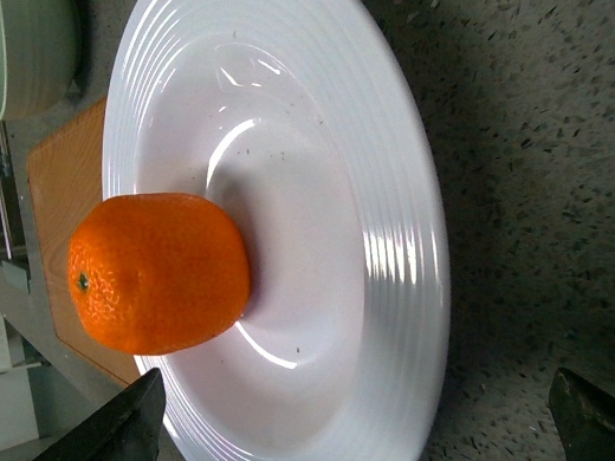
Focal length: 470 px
TCP to the plate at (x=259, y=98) along tool axis: 0.11 m
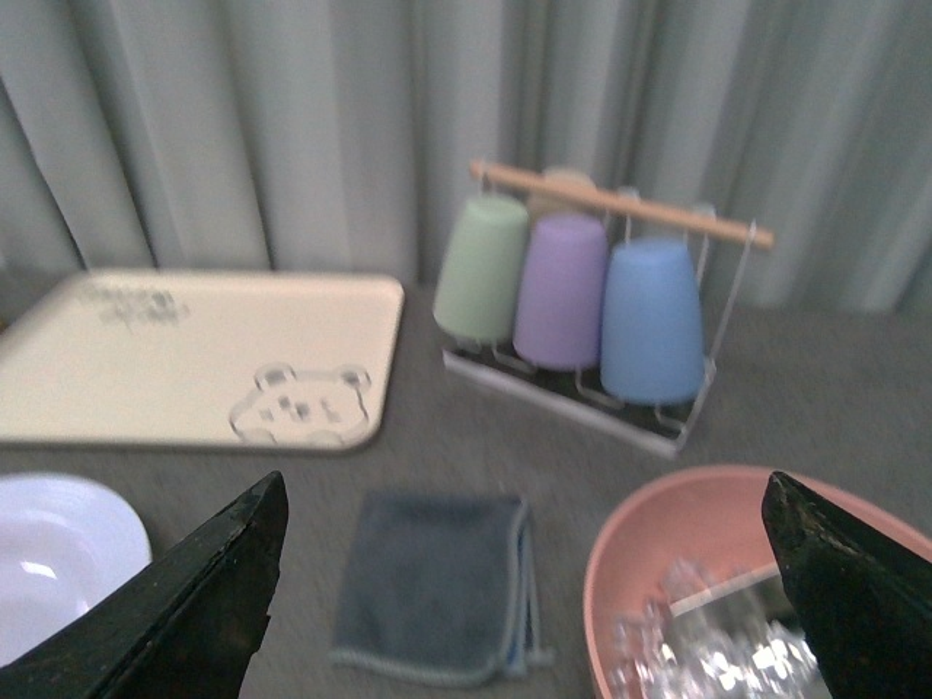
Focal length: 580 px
TCP to the pink bowl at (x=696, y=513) along tool axis: 0.17 m
